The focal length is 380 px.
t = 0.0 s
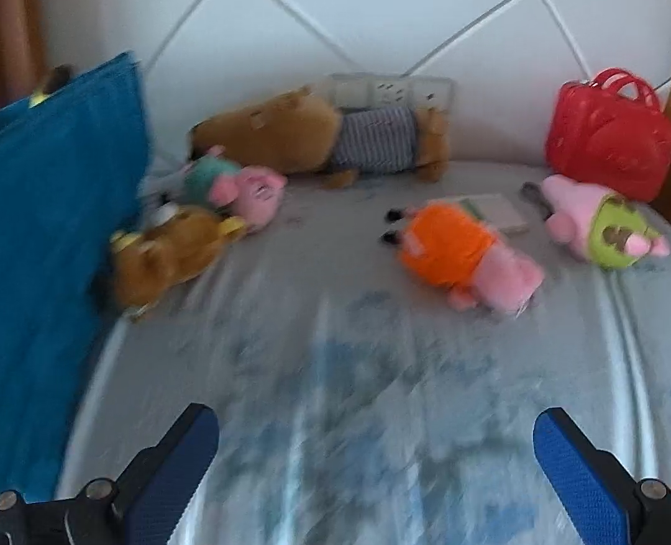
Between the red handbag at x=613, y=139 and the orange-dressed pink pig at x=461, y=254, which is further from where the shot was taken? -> the red handbag
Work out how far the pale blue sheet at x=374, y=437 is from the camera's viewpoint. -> 347 mm
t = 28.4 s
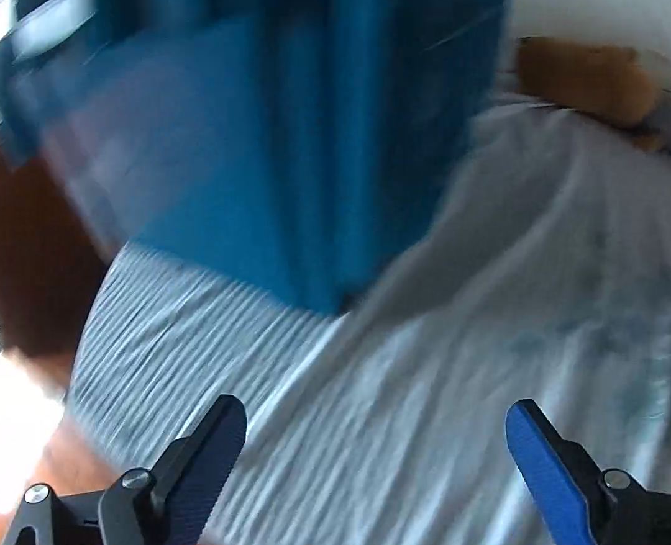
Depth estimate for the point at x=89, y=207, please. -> 361 mm
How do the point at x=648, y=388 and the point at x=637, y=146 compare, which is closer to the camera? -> the point at x=648, y=388
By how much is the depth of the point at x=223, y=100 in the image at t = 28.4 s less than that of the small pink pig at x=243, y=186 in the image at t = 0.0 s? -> 423 mm
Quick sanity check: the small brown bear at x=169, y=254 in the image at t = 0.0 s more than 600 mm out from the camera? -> no
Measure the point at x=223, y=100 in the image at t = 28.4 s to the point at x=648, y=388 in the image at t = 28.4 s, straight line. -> 358 mm
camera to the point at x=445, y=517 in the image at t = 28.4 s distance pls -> 190 mm
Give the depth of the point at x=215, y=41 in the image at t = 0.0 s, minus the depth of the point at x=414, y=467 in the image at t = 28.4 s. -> 421 mm
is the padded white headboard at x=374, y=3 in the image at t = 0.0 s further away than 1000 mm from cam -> no
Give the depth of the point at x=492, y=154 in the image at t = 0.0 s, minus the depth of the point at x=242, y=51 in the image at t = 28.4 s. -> 688 mm
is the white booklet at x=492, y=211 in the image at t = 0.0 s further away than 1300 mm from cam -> no
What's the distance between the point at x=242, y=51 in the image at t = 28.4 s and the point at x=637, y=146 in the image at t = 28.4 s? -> 700 mm
